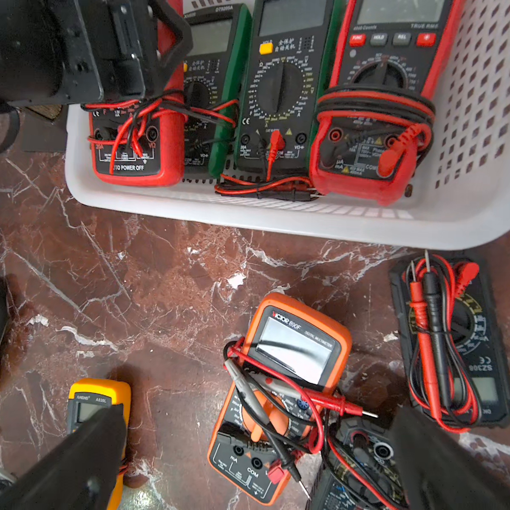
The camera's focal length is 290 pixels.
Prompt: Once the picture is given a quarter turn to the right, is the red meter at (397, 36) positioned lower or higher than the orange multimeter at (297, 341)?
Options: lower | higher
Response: lower

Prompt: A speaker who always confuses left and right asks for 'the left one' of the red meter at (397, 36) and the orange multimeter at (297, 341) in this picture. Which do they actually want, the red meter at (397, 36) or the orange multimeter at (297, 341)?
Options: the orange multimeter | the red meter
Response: the red meter

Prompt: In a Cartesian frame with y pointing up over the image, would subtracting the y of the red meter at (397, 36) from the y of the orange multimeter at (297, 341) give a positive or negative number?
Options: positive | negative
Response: negative

